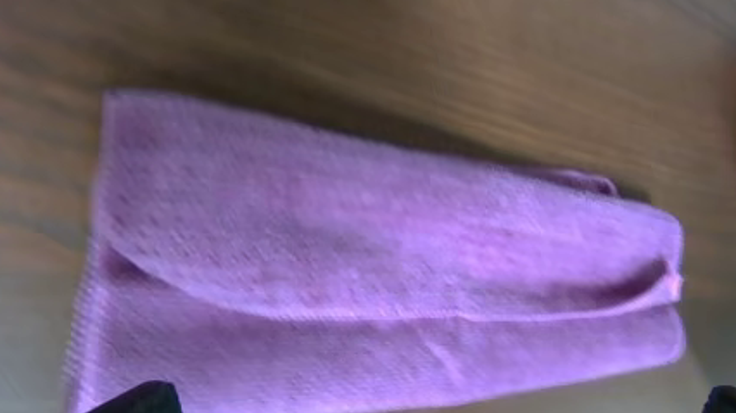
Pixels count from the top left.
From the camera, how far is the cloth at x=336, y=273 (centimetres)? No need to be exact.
around 20 cm
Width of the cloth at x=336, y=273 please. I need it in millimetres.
around 103 mm
